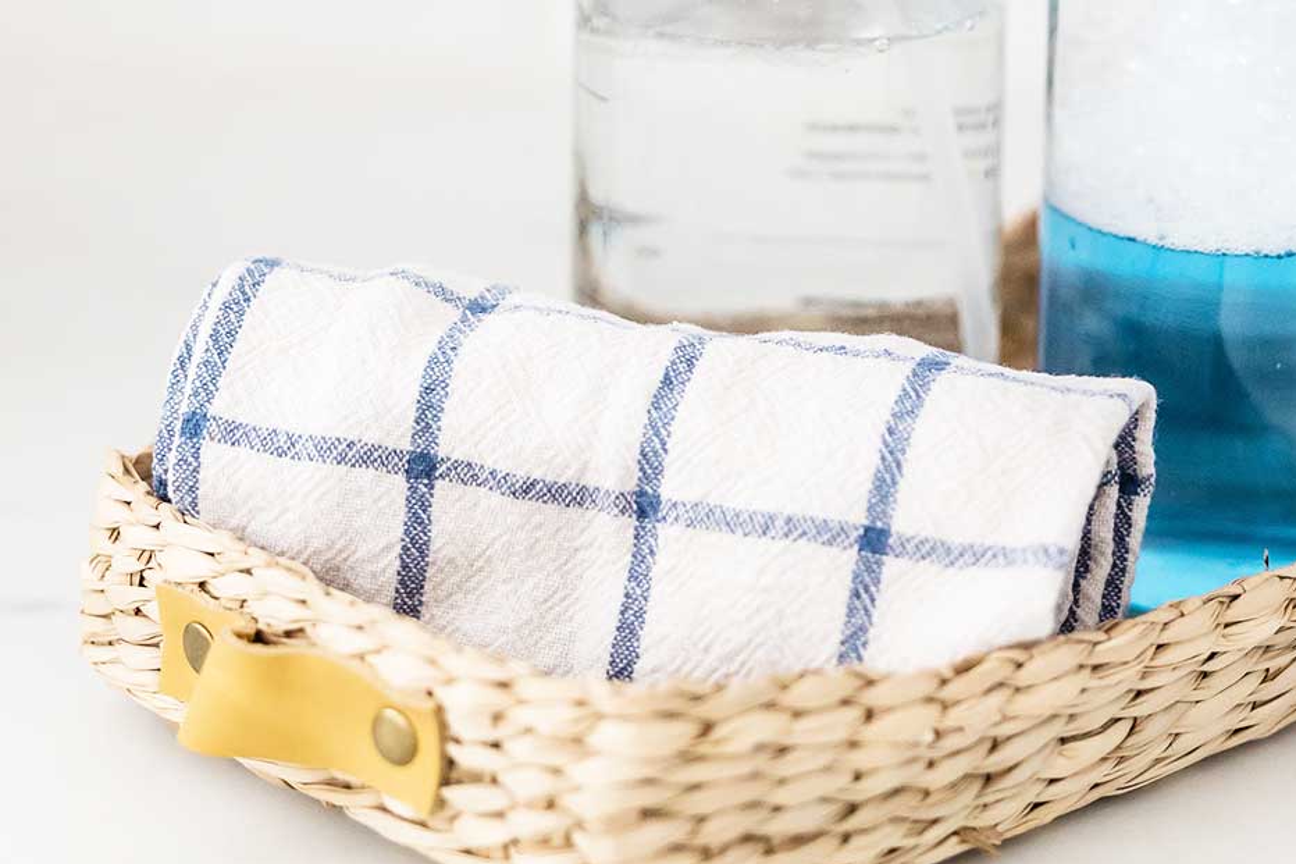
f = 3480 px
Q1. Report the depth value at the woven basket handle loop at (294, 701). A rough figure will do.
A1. Roughly 0.64 m from the viewpoint.

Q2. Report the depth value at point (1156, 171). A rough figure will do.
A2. Roughly 0.73 m from the viewpoint.

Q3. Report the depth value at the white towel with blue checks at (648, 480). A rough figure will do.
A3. Roughly 0.66 m from the viewpoint.

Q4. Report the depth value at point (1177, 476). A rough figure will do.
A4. Roughly 0.74 m from the viewpoint.

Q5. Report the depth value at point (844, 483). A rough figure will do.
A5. Roughly 0.65 m from the viewpoint.

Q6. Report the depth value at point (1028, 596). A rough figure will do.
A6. Roughly 0.63 m from the viewpoint.

